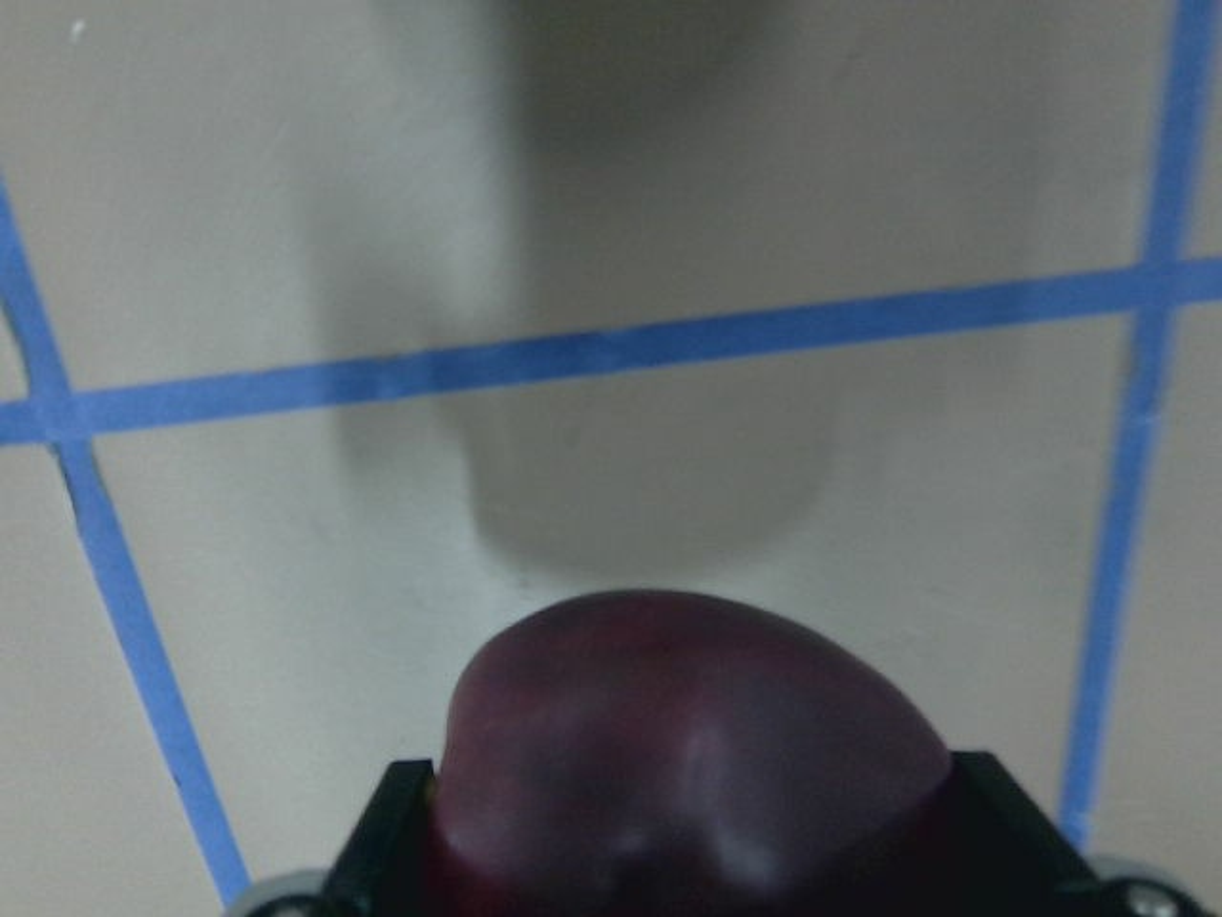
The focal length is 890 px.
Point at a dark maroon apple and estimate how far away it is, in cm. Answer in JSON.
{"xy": [663, 753], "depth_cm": 14.9}
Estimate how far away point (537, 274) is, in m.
0.184
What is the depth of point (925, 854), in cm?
14.2
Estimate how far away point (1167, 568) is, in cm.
22.4
